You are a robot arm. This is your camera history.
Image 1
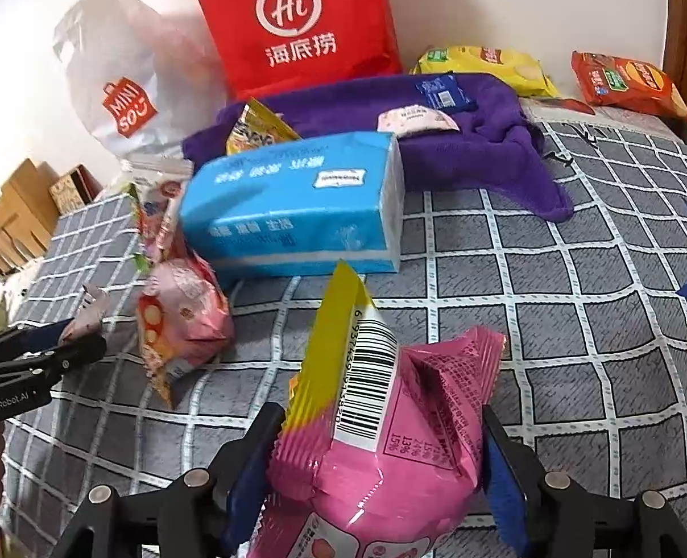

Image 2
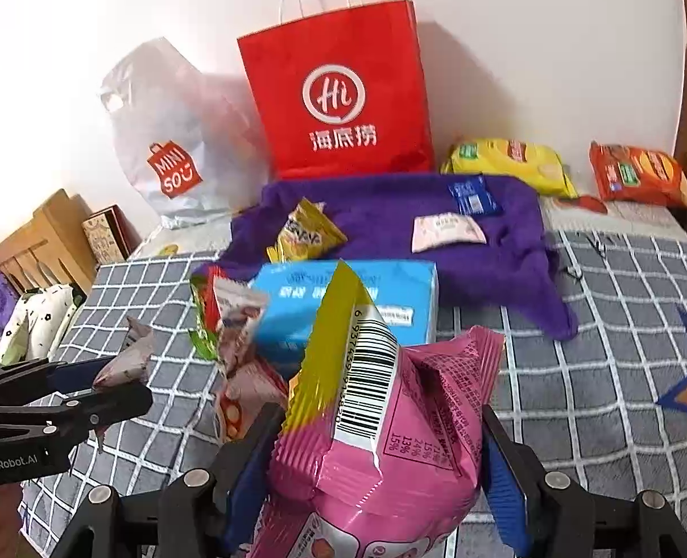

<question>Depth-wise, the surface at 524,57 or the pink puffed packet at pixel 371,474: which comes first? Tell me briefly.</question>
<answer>The pink puffed packet at pixel 371,474.</answer>
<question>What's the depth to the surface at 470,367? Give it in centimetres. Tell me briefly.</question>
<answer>Roughly 11.0 centimetres.</answer>
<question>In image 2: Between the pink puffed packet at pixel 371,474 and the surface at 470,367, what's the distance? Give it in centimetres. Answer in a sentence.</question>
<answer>I get 5.2 centimetres.</answer>
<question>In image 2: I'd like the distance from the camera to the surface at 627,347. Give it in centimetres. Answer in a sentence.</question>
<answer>Its depth is about 21.8 centimetres.</answer>
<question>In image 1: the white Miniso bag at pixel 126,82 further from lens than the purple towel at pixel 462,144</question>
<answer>Yes.</answer>
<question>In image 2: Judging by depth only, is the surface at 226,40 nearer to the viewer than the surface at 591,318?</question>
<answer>No.</answer>
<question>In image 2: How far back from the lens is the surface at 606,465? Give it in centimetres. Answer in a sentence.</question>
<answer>The surface at 606,465 sits about 15.7 centimetres away.</answer>
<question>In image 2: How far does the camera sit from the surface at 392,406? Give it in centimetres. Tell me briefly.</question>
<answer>About 8.9 centimetres.</answer>
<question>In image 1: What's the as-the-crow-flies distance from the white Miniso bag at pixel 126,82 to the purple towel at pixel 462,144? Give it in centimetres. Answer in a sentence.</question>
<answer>It's about 47.0 centimetres.</answer>
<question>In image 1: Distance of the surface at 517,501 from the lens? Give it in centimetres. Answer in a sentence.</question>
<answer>I'd say 6.1 centimetres.</answer>
